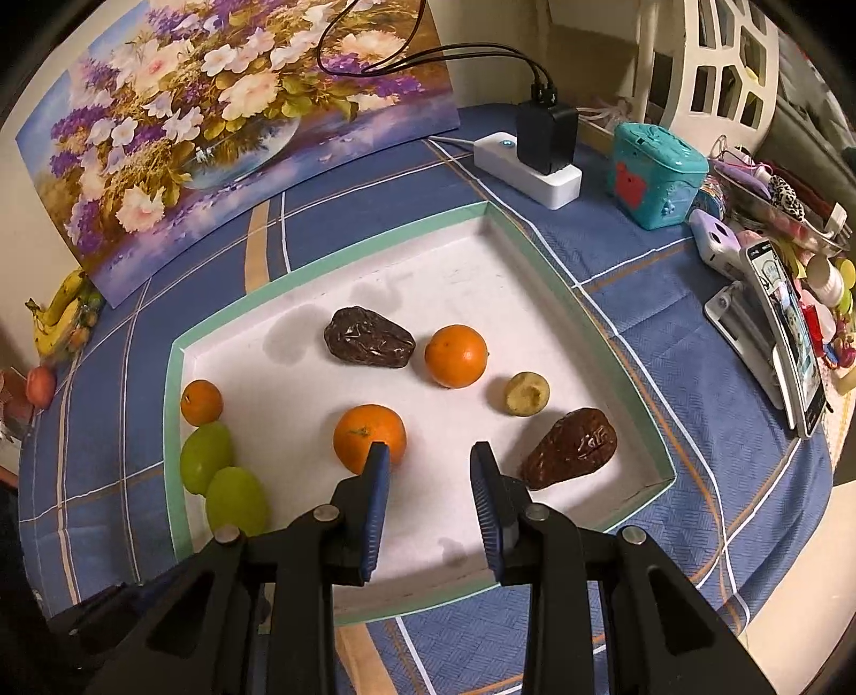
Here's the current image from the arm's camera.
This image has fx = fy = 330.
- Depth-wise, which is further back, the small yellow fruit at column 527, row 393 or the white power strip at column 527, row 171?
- The white power strip
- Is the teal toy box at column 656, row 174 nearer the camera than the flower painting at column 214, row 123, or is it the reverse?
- The teal toy box
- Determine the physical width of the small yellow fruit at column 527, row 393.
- 1.0 in
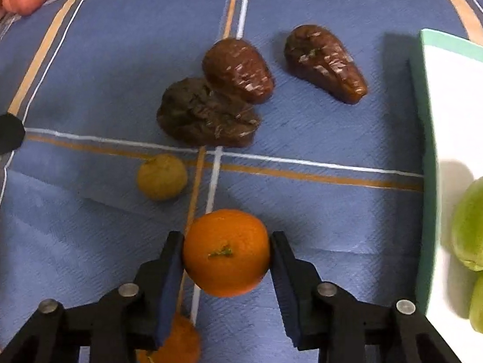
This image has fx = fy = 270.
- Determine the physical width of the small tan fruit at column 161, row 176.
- 1.1 in
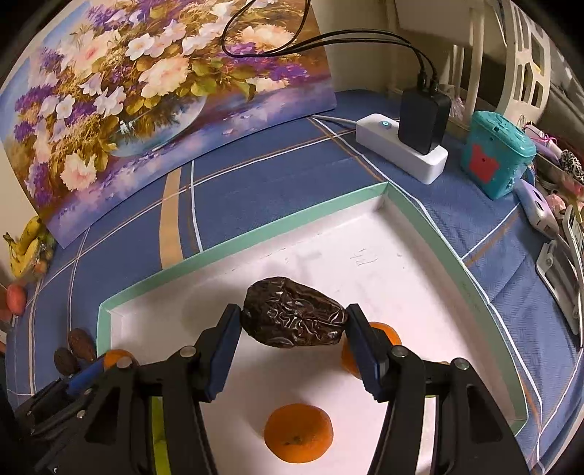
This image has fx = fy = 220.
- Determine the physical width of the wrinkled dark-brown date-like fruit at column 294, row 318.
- 1.3 in
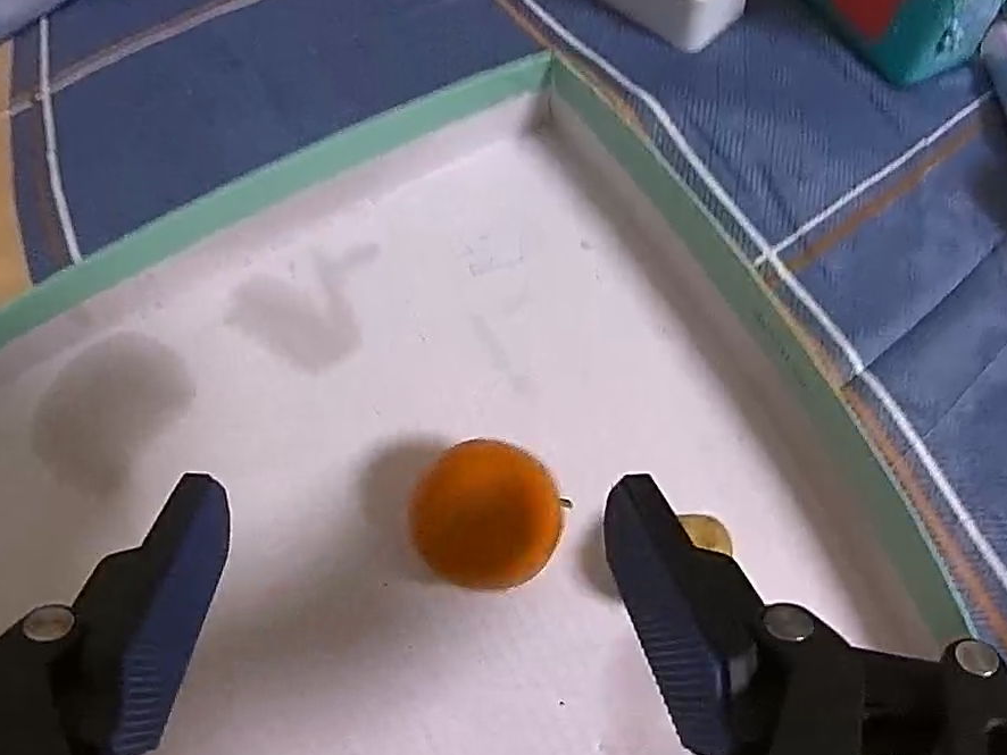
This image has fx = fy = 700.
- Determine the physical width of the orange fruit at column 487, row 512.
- 1.4 in
